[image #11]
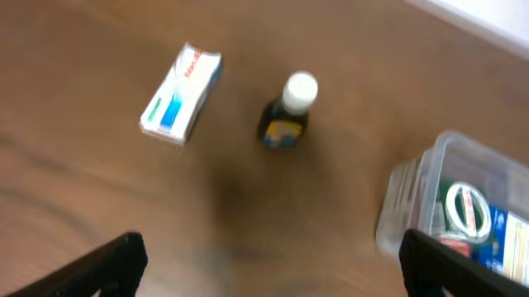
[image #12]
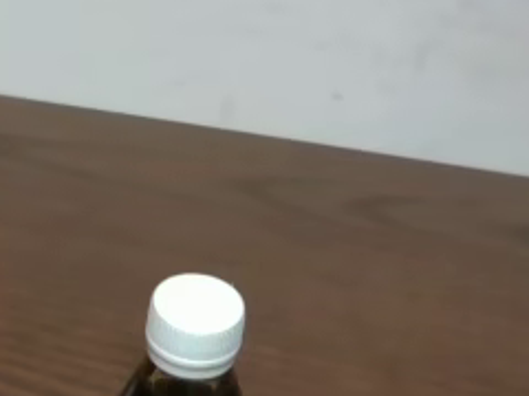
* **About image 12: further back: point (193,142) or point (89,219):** Point (193,142).
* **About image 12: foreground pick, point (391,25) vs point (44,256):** Point (44,256).
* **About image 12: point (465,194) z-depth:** 57.9 cm.
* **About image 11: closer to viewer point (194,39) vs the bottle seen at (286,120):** The bottle seen at (286,120).
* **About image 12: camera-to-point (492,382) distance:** 38.6 cm.
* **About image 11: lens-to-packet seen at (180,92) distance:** 31.3 cm.
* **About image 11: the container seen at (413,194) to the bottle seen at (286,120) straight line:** 15.6 cm.
